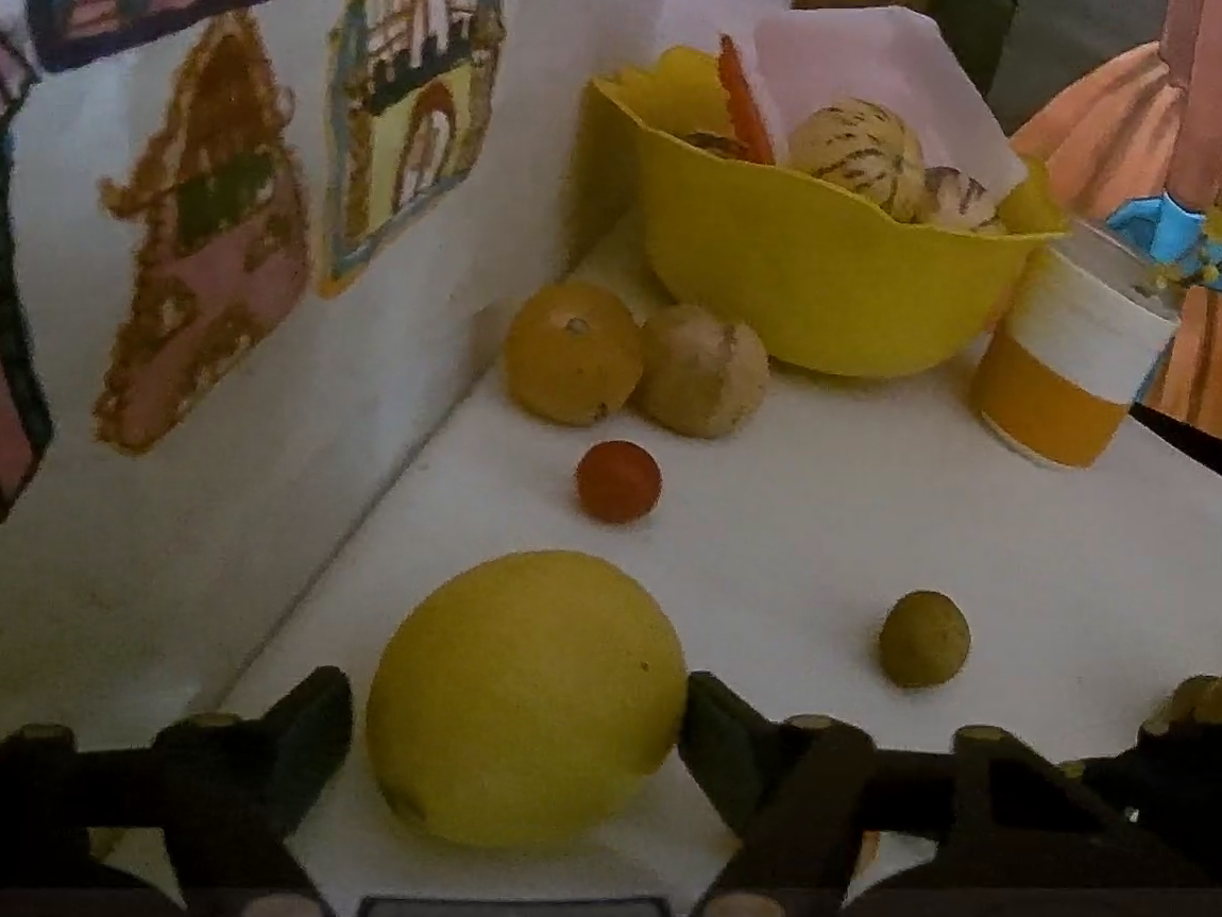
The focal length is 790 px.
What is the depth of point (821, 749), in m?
0.093
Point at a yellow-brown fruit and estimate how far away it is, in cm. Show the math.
Position in the image: (573, 344)
Edges: (574, 283), (574, 425)
Apparent span = 425 - 283 = 142 px
Actual span ≈ 4.8 cm
Distance from the camera = focal length · actual span / apparent span = 790 · 4.8 / 142 = 26.7 cm
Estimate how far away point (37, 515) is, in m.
0.081
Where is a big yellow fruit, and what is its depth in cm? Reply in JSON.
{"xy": [526, 699], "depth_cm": 12.1}
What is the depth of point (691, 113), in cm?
33.6
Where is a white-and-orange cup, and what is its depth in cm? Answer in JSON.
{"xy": [1087, 330], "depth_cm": 26.3}
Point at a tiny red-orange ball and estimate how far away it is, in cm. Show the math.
Position in the image: (621, 479)
Edges: (576, 482), (662, 482)
Apparent span = 662 - 576 = 86 px
Actual span ≈ 2.5 cm
Distance from the camera = focal length · actual span / apparent span = 790 · 2.5 / 86 = 23.0 cm
